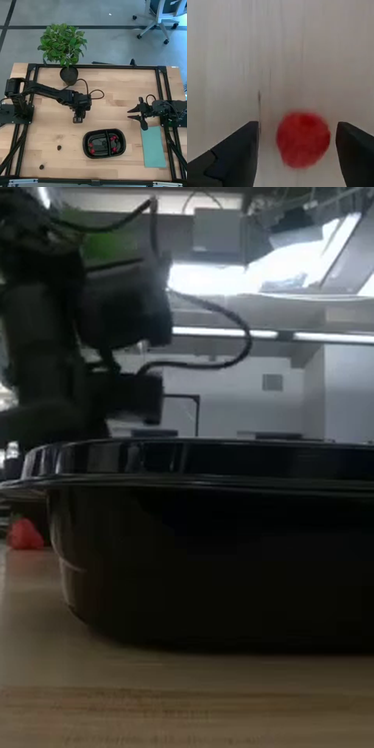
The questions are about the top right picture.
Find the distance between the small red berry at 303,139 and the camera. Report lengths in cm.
11.8

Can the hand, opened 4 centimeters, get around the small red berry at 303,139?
Yes

